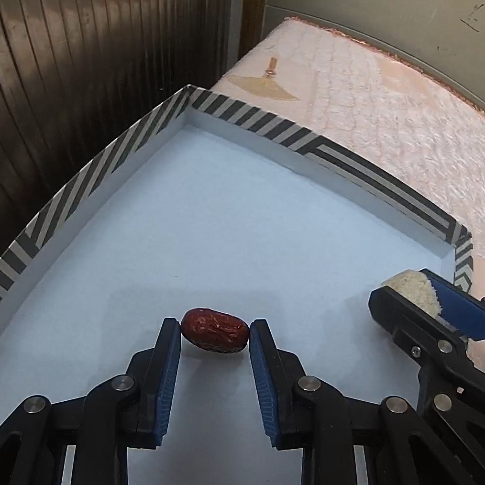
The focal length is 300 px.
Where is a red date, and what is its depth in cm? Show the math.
Pixel: (214, 336)
Endpoints: (209, 351), (219, 311)
Apparent size = sqrt((219 - 209)^2 + (351 - 311)^2) = 41 px
Actual size: about 1.7 cm
Depth = focal length * actual size / apparent size = 300 * 1.7 / 41 = 12.4 cm
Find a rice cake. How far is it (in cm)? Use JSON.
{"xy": [411, 286], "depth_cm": 12.0}
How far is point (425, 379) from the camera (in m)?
0.07
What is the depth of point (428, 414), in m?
0.06
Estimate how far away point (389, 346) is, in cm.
14.0
